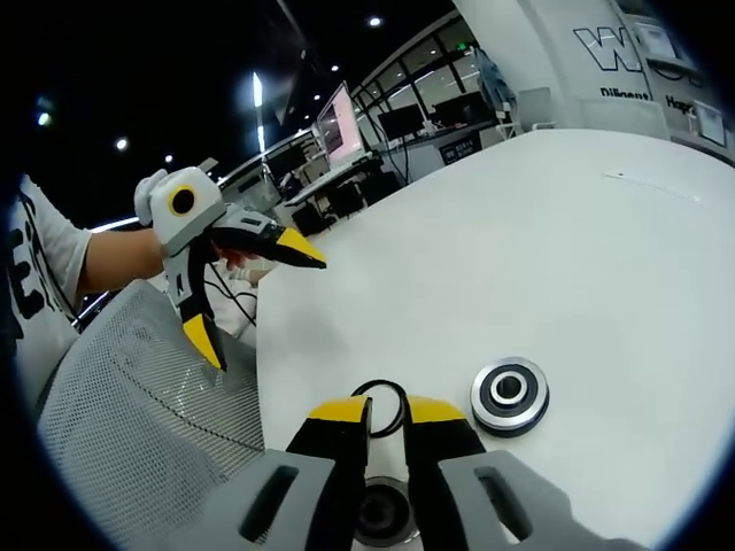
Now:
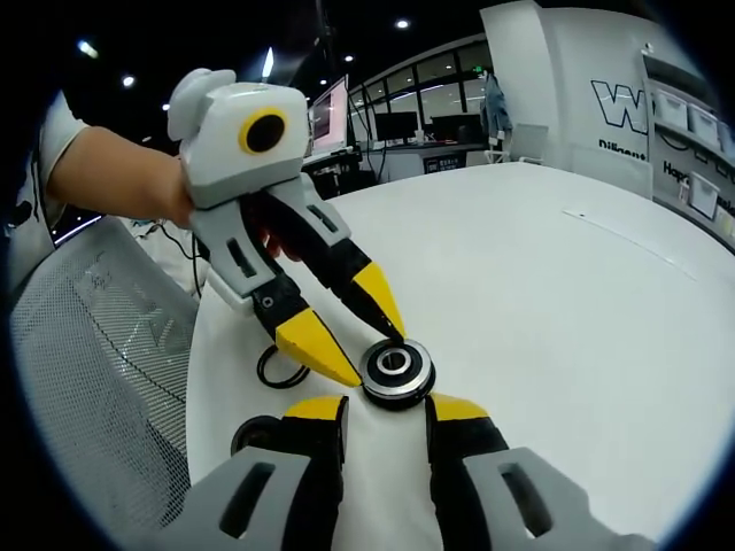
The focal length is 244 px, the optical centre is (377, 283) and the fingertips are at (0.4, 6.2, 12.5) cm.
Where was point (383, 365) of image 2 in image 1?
[497, 393]
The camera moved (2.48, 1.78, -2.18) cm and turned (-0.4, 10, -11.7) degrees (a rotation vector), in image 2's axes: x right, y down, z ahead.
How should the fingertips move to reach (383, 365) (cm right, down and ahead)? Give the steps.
Same point in image 1: (497, 393)
Lens distortion: too large to triangulate
Depth by eye ≈ 13.1 cm
Right of the camera ≈ 0.3 cm
Down from the camera ≈ 4.6 cm
From the fingertips = (right, down, depth) − fingertips = (0.3, 4.6, 13.1) − (0.4, 6.2, 12.5) = (-0.1, -1.6, 0.6) cm
Between the fingers? maybe
